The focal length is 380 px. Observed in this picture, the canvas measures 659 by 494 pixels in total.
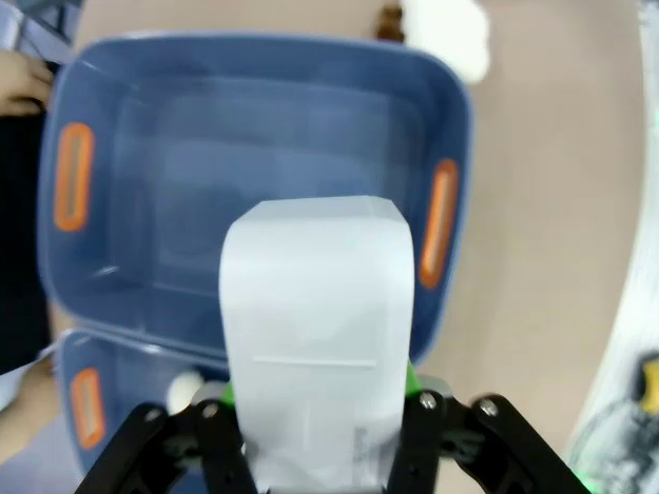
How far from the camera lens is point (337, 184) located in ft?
0.978

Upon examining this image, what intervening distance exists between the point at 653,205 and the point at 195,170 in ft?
1.497

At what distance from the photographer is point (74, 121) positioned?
23.4 centimetres

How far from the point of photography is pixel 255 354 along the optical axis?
0.318 feet

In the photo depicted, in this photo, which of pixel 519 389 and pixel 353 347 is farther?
pixel 519 389

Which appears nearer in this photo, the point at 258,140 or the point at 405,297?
the point at 405,297

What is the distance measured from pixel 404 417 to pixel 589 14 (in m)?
0.412

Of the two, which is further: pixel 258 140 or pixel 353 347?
pixel 258 140

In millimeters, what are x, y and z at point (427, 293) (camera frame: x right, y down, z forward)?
(62, 29, 237)

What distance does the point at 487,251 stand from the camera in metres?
0.308

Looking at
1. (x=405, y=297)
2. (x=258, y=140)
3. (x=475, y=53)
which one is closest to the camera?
(x=405, y=297)

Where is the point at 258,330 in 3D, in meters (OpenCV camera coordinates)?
(-0.018, 0.021, 0.096)

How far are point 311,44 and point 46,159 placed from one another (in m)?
0.199

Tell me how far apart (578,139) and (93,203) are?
0.433 m

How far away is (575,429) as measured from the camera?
0.332 m

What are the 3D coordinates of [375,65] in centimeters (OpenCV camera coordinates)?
(3.0, -11.6, 22.5)

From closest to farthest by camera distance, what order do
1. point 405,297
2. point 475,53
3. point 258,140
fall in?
point 405,297, point 475,53, point 258,140

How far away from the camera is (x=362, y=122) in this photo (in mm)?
290

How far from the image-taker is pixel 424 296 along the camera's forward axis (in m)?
0.240

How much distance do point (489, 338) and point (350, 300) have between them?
0.906 feet

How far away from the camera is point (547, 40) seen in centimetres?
27.8

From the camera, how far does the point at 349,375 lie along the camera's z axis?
9.6 centimetres
